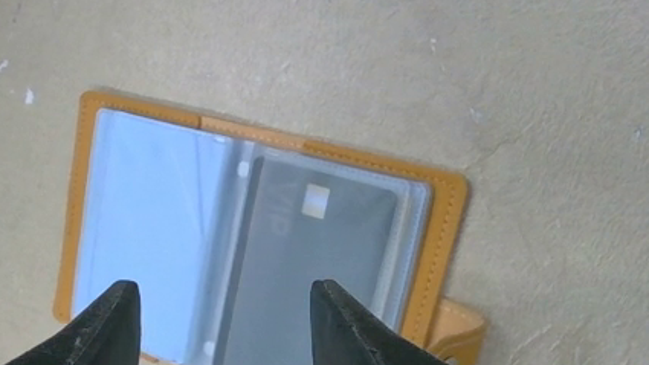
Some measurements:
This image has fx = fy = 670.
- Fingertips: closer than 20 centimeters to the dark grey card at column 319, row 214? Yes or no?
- yes
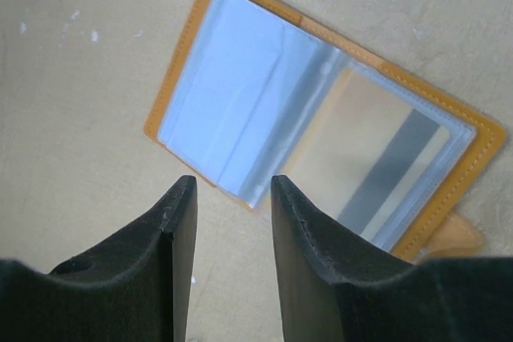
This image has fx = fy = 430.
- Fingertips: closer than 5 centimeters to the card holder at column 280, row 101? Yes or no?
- no
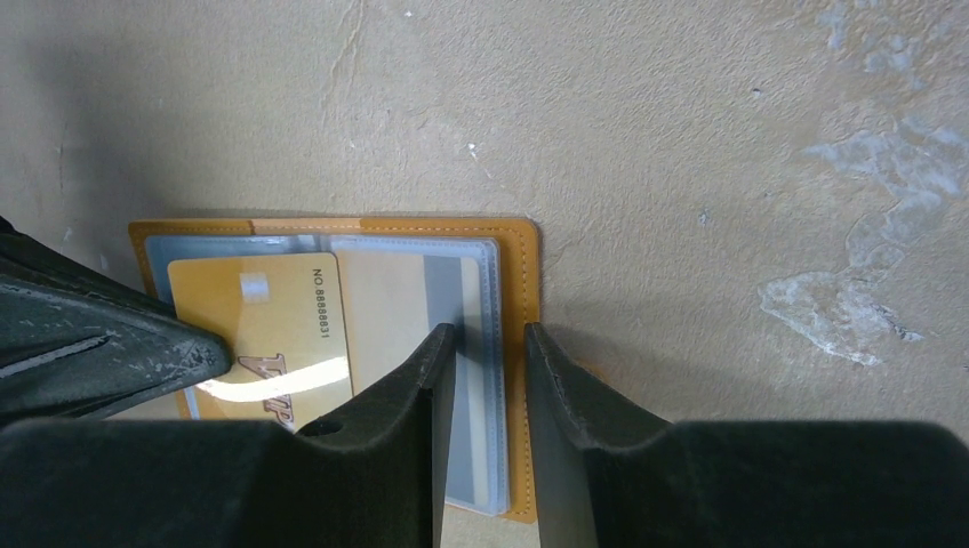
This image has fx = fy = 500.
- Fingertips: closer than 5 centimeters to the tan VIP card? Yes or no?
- no
